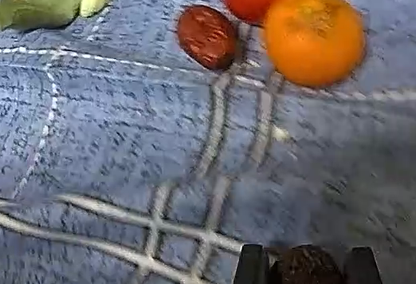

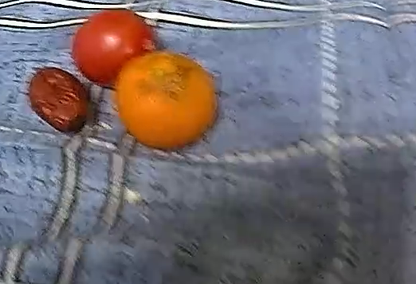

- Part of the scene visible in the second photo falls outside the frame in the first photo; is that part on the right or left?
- Right.
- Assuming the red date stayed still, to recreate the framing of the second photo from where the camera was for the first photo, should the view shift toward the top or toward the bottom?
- Toward the top.
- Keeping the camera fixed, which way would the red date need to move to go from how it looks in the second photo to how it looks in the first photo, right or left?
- Right.
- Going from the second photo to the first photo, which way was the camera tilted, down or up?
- Down.
